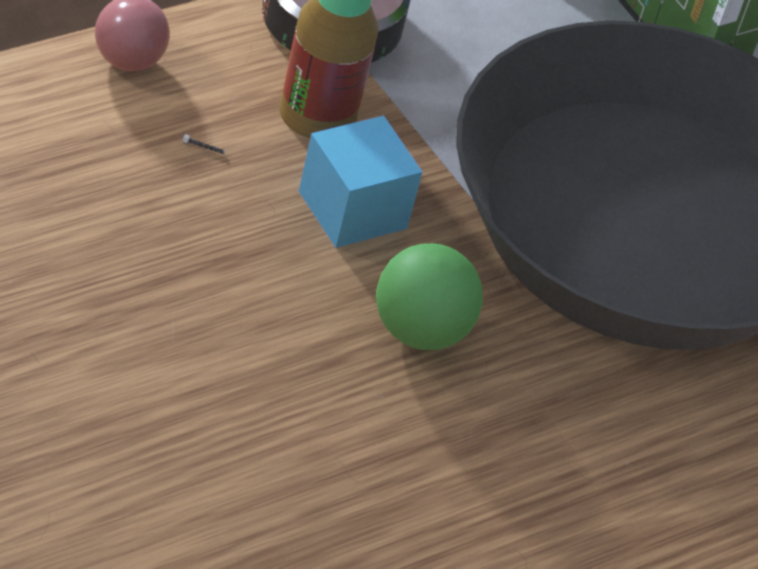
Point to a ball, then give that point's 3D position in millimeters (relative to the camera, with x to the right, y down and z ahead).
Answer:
(132,34), at (-139, -140, 1551)

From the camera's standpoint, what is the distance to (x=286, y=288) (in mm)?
1490

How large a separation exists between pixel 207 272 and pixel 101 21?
172 mm

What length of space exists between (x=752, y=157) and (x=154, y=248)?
369mm

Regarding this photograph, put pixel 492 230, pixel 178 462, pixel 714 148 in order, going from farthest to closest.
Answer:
pixel 714 148 → pixel 492 230 → pixel 178 462

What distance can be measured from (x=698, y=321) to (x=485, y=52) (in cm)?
23.1

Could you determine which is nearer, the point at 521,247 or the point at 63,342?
the point at 63,342

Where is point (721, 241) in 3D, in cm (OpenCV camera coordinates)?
(19.5, -2.5, 157.0)

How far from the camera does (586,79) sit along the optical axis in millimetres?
1622

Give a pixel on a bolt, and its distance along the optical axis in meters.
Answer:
[202, 144], 1.548 meters

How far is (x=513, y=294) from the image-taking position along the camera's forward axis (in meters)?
1.518

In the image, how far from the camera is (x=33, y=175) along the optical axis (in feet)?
4.963

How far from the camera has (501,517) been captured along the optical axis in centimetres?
141.1

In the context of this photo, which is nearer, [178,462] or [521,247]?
[178,462]

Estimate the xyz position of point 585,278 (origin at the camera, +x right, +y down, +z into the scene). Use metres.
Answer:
(0.114, -0.003, 1.530)

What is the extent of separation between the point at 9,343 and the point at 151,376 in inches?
2.96

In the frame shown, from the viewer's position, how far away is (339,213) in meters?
1.502

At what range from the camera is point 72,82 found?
1567mm

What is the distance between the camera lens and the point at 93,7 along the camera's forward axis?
289.0cm
